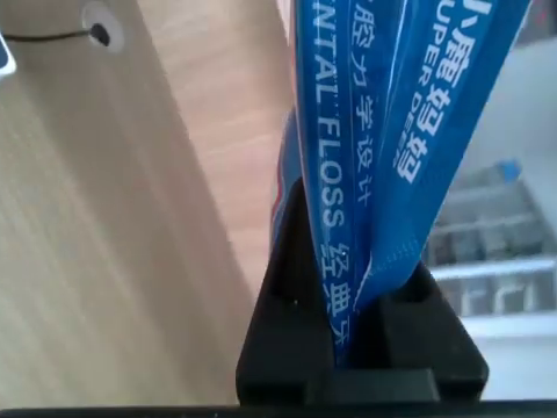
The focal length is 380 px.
Estimate the distance between the camera and the point at (63, 206).
[a] 16.4 cm [b] 10.8 cm [c] 38.2 cm [d] 25.0 cm

[c]

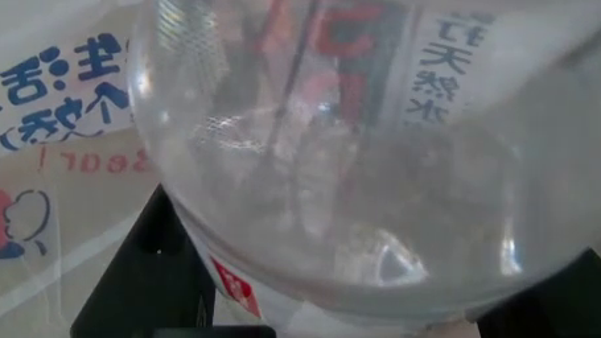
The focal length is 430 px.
Estimate the distance between the camera and the point at (40, 112).
[a] 21.3 cm [b] 10.7 cm [c] 42.4 cm

[a]

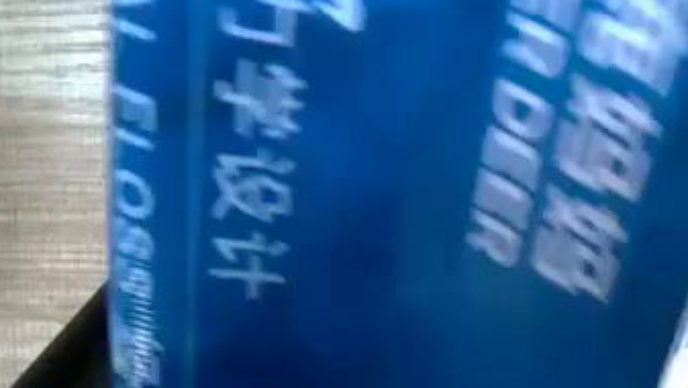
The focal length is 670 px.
Estimate the distance between the camera and the point at (39, 139).
[a] 36.6 cm [b] 13.3 cm [c] 22.0 cm

[c]

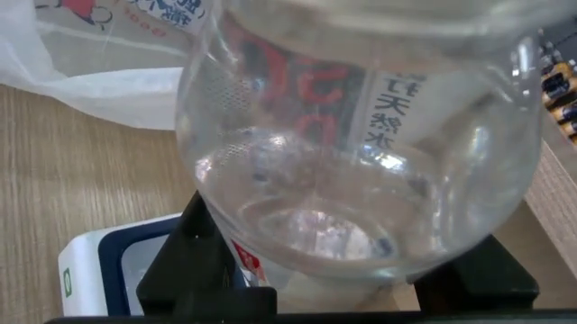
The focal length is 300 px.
Estimate the distance between the camera and the point at (18, 308).
[a] 36.1 cm [b] 11.3 cm [c] 20.2 cm [d] 6.3 cm

[c]

